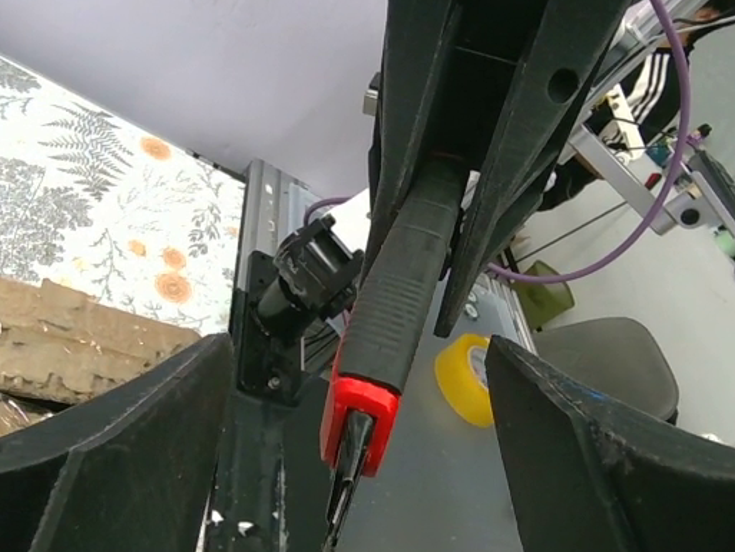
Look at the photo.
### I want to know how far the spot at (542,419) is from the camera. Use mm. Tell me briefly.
About 105 millimeters from the camera.

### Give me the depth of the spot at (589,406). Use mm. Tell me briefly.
Roughly 94 millimeters from the viewpoint.

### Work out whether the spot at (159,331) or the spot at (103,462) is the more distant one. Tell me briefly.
Probably the spot at (159,331).

